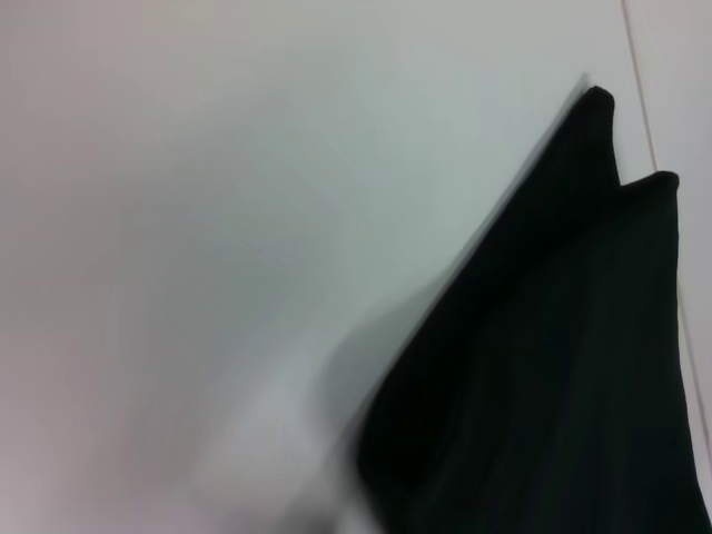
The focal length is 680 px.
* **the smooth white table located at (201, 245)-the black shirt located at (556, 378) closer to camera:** The smooth white table.
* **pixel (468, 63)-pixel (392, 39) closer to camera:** Pixel (392, 39).
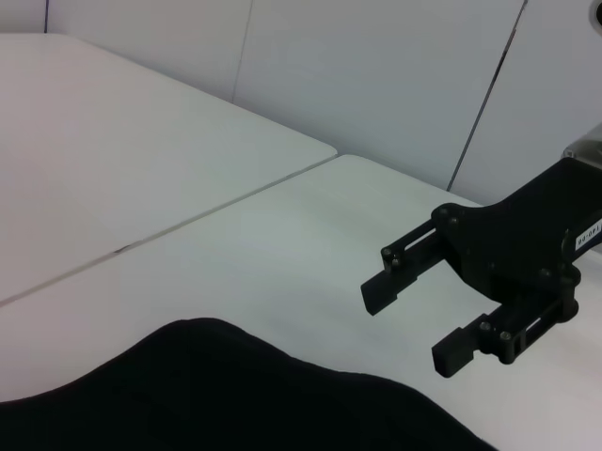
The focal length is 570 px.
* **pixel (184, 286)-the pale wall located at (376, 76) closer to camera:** Pixel (184, 286).
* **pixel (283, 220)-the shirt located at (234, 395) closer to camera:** The shirt located at (234, 395).
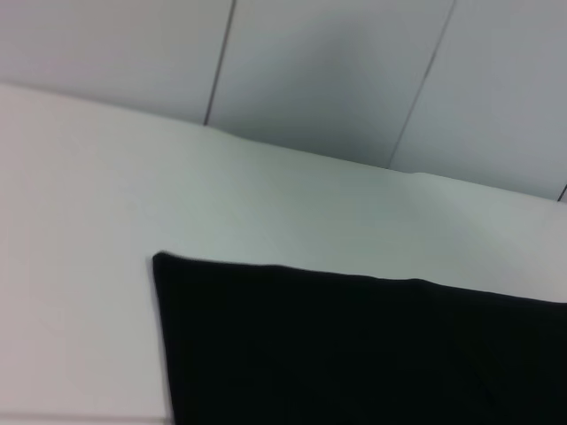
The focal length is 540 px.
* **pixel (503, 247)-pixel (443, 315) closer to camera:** Pixel (443, 315).
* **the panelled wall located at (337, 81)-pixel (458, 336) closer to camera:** Pixel (458, 336).
